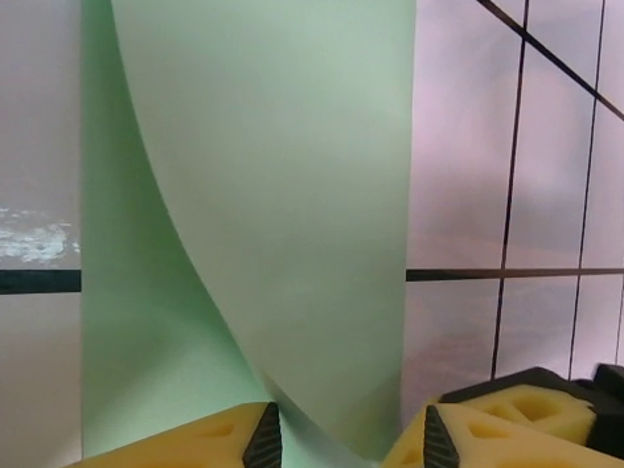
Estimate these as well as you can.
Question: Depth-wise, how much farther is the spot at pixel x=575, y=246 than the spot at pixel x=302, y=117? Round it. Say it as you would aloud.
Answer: six inches

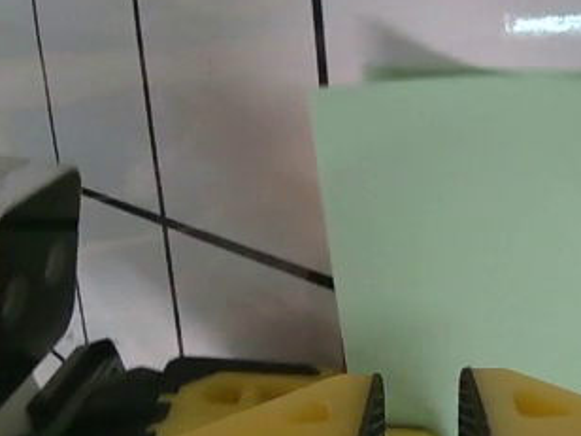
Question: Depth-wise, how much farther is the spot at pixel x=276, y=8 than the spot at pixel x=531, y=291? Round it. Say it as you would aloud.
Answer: two inches

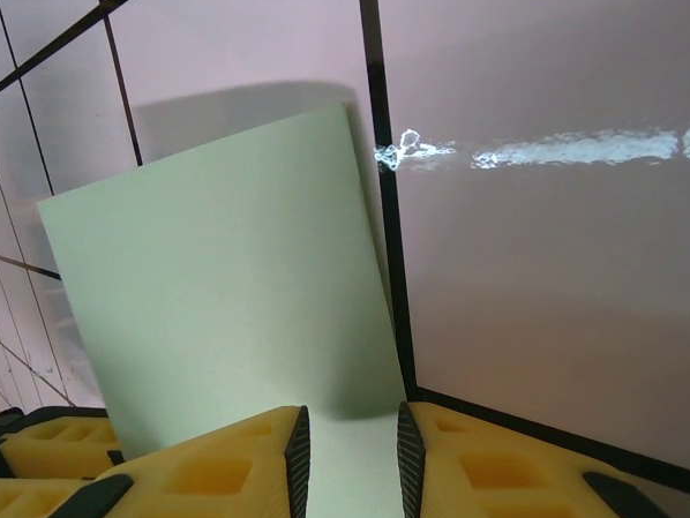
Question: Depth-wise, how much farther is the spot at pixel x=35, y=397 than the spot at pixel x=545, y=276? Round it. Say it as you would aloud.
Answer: thirteen inches

